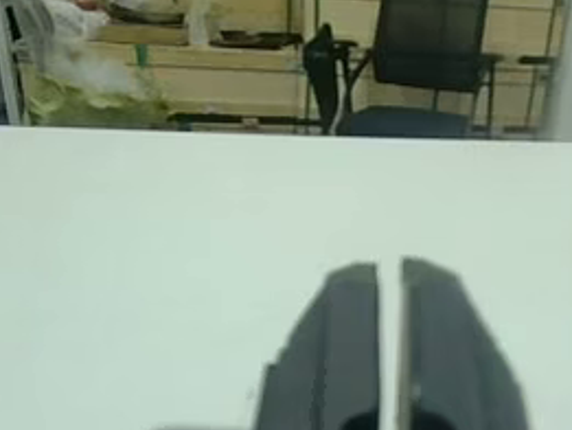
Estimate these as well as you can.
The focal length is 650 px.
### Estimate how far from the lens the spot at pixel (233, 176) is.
56 centimetres

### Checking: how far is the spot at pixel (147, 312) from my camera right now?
33 centimetres

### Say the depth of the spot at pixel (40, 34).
248 centimetres

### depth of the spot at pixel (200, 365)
28 centimetres

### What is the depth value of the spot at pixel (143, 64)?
273 centimetres

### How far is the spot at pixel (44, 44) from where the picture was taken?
247 centimetres

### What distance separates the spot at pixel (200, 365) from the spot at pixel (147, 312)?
6 centimetres

